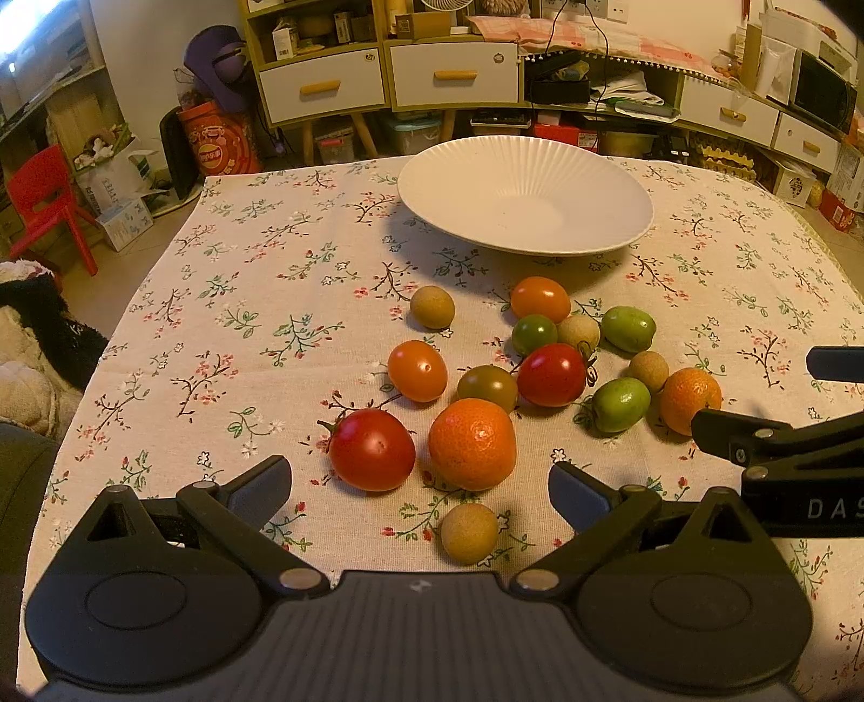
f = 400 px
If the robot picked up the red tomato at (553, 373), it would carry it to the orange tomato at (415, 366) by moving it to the left in the frame.
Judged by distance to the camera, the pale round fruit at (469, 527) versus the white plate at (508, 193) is closer.
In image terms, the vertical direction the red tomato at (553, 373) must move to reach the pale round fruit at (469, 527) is down.
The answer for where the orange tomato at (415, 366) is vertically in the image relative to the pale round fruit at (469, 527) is up.
